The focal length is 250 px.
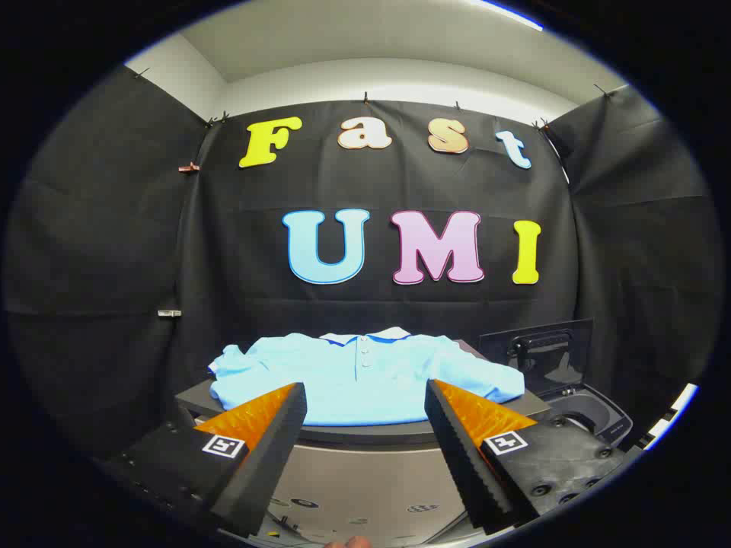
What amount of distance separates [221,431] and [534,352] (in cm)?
59.8

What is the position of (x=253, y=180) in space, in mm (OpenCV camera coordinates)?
(-467, -455, 910)

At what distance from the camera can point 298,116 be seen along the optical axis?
94.3 cm

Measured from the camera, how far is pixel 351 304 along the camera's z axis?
2.961 ft

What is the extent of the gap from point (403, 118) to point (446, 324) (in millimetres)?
1079

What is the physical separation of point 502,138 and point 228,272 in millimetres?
1477

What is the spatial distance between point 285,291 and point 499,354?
0.749 metres

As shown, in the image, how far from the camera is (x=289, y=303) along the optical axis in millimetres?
901

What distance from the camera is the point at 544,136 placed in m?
0.941

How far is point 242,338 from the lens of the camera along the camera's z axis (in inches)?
35.17

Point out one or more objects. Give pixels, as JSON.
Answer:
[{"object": "dark grey table", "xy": [361, 434]}, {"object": "washing machine", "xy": [585, 415]}, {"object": "light blue polo shirt", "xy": [365, 377]}]

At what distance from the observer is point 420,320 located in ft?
2.933

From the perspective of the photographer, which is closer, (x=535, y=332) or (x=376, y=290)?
(x=535, y=332)

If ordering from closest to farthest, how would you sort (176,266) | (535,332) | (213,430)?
(213,430) → (535,332) → (176,266)

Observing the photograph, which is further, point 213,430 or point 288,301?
point 288,301

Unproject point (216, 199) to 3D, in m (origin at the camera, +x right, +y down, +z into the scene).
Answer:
(-0.639, -0.375, 0.896)

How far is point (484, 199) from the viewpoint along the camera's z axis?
92.7 cm

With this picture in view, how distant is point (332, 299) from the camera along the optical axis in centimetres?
90.4
